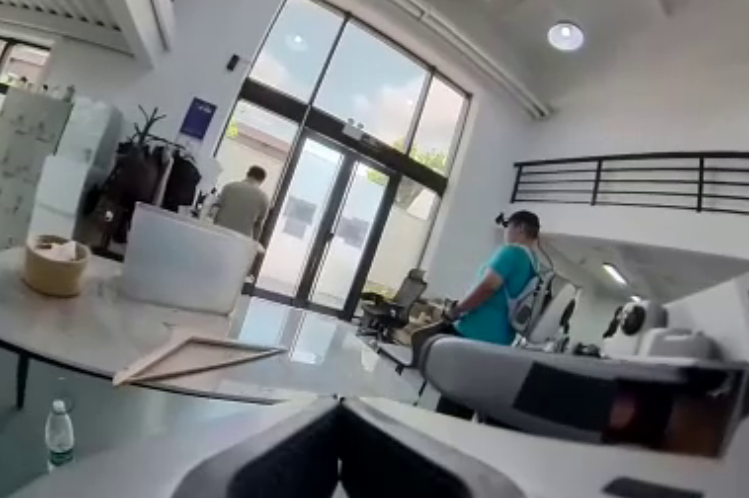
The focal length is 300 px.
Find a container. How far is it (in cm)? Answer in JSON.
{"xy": [182, 265], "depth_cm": 75.0}
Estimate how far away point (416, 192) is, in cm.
471.9
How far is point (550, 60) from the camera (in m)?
4.364
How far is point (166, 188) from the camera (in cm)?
297.7
